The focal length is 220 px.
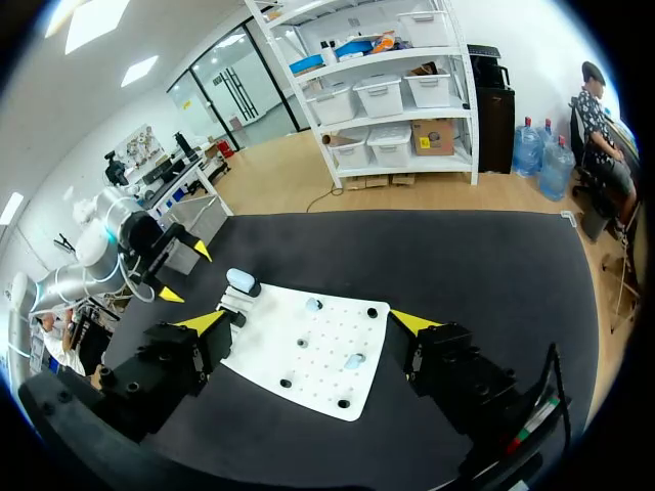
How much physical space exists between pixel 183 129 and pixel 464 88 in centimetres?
504.6

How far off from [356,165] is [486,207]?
1.028 m

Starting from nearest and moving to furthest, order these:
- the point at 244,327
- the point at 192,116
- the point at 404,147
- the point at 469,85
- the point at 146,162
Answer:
the point at 244,327 < the point at 469,85 < the point at 404,147 < the point at 146,162 < the point at 192,116

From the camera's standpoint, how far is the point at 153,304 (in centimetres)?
47.2

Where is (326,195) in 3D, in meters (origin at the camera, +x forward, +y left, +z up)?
(1.827, -0.103, 0.366)

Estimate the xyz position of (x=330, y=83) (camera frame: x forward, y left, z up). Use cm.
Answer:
(151.2, -13.1, 133.9)

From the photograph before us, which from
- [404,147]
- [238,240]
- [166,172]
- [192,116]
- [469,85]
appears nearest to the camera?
[238,240]

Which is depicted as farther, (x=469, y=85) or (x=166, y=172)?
(x=166, y=172)

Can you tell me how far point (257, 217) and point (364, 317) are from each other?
384 millimetres

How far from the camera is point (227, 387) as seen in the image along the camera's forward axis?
25.6cm

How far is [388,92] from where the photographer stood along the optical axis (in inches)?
39.99

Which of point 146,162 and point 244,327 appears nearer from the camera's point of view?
point 244,327

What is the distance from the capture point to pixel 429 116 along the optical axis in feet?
3.467

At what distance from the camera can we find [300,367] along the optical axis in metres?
0.243

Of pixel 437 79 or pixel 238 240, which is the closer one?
pixel 238 240

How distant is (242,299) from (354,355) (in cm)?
22.3

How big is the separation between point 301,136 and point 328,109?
6.871 feet

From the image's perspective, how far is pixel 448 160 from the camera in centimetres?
130.4

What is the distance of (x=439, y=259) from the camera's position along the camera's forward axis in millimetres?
278

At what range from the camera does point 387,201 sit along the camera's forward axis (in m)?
1.503

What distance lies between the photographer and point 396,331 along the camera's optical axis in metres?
0.086

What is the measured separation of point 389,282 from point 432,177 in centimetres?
153.5

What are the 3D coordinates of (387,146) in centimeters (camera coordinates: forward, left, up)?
(133.8, -49.8, 63.3)
